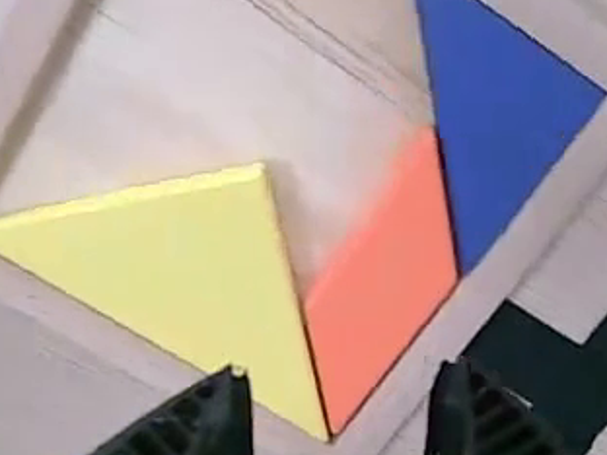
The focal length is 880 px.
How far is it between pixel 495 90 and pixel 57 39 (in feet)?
0.304

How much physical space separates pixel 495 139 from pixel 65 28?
94 millimetres

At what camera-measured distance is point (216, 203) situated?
192 millimetres

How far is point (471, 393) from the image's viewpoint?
122mm

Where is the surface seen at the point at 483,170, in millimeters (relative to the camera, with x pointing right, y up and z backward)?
(39, 12, -191)

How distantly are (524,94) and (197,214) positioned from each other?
0.074 m

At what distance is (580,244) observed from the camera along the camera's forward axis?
20.3 centimetres

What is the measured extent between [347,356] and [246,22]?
79mm

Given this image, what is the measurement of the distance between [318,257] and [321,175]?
19 mm

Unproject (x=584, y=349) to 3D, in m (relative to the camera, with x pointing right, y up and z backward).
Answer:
(0.068, -0.029, -0.212)

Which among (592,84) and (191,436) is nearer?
(191,436)

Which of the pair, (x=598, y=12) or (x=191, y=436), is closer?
(x=191, y=436)

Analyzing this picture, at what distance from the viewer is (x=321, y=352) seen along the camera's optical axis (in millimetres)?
205

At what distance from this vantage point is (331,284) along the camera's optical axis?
199 mm

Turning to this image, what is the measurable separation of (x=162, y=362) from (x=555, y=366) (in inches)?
3.74

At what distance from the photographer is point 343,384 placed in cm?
20.8

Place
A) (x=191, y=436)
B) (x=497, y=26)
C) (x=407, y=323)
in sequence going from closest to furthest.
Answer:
(x=191, y=436)
(x=497, y=26)
(x=407, y=323)

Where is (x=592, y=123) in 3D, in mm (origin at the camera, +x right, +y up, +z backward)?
(61, 22, -188)

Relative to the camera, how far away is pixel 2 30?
0.191 meters

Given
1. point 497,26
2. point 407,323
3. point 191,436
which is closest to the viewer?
point 191,436

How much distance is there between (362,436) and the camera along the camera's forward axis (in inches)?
8.61

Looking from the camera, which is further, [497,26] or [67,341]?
[67,341]

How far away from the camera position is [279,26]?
0.618 ft
